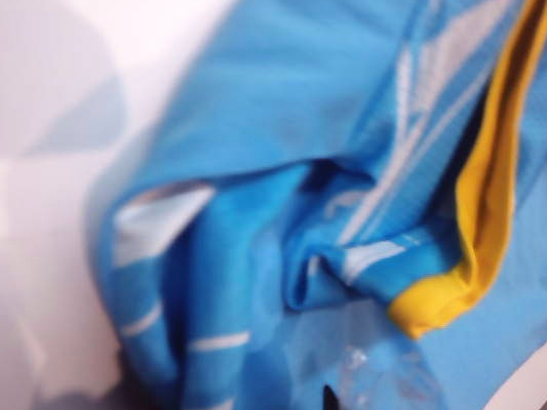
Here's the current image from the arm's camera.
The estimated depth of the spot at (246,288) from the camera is 9.5cm.
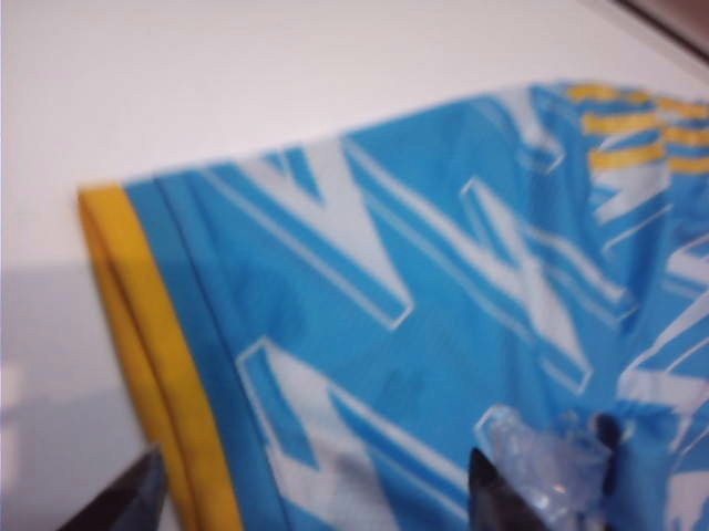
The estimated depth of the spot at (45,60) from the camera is 14.8cm.
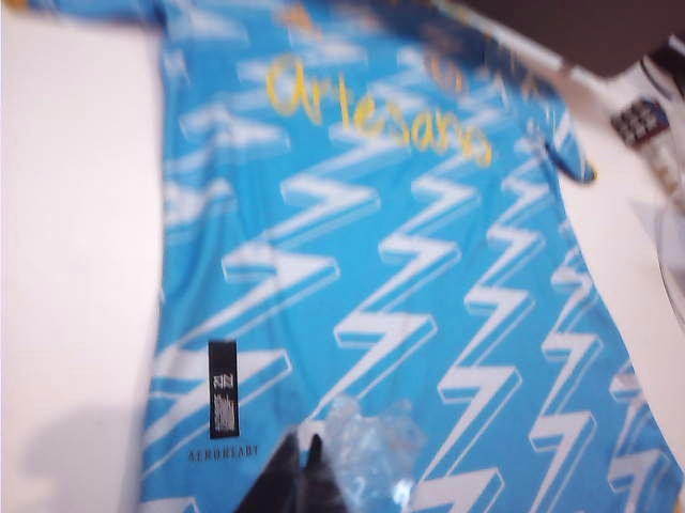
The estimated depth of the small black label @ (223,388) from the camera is 27.5cm.
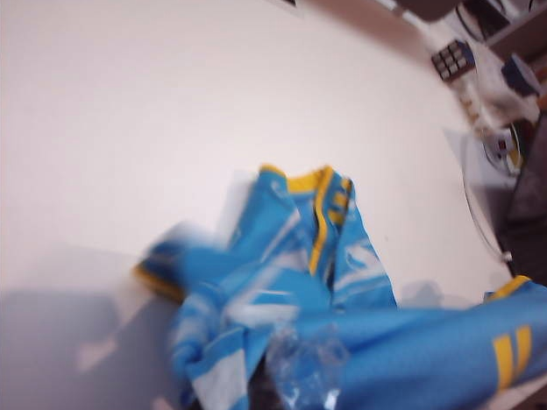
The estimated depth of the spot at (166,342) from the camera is 27.9cm.
